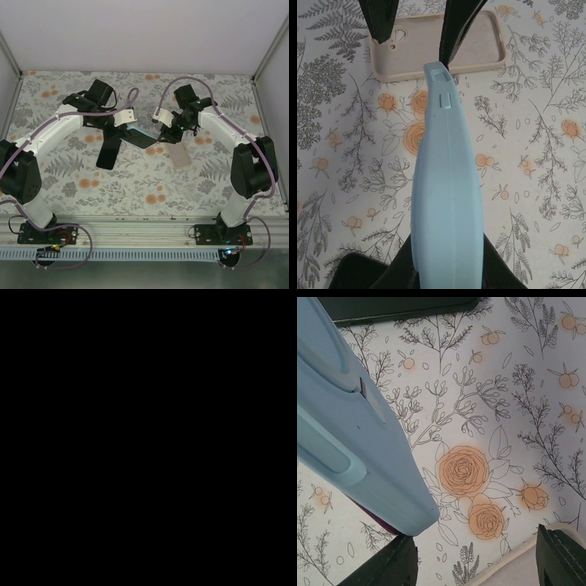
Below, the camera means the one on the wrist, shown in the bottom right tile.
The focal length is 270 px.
### In the image from the wrist camera, what shift lines the gripper up on the blue case at pixel (309, 404), in meters? No need to be exact.
left 0.04; up 0.06

